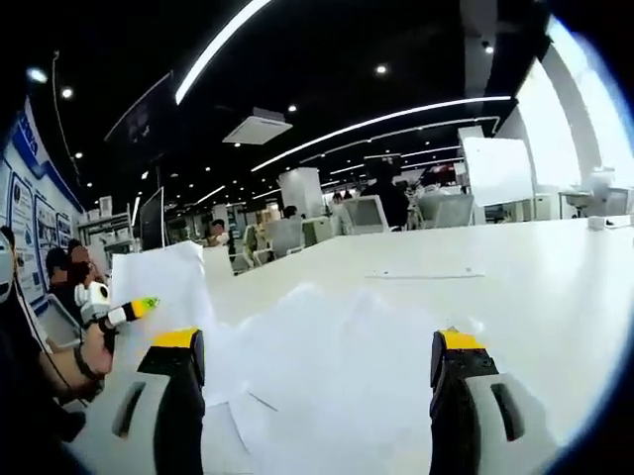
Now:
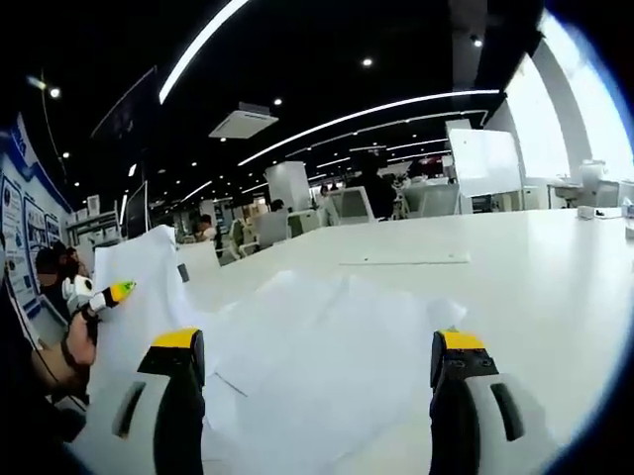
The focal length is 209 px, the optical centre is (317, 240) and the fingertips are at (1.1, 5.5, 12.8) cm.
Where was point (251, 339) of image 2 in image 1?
[275, 355]
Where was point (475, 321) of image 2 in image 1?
[490, 335]
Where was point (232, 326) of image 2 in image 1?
[253, 339]
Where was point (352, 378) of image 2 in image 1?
[376, 392]
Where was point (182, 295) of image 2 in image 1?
[210, 318]
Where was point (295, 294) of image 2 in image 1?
[315, 308]
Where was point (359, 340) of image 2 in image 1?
[381, 356]
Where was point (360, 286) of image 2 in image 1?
[378, 300]
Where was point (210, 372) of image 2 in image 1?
[240, 388]
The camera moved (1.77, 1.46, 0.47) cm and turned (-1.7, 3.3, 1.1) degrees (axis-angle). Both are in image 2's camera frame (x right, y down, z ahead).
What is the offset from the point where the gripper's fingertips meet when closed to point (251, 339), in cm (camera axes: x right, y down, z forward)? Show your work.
Same point in image 1: (275, 355)
Lens distortion: too large to triangulate
Estimated depth ~ 24.8 cm
Right of the camera ~ -8.9 cm
Down from the camera ~ 13.4 cm
From the fingertips = (right, down, depth) - fingertips = (-8.9, 13.4, 24.8) - (1.1, 5.5, 12.8) = (-10.0, 7.9, 12.0) cm
Between the fingers? no
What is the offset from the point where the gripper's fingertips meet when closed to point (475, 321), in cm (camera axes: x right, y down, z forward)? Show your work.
Same point in image 1: (490, 335)
Lens distortion: too large to triangulate
Estimated depth ~ 17.6 cm
Right of the camera ~ 18.3 cm
Down from the camera ~ 9.4 cm
From the fingertips = (right, down, depth) - fingertips = (18.3, 9.4, 17.6) - (1.1, 5.5, 12.8) = (17.2, 3.9, 4.8) cm
Between the fingers? no
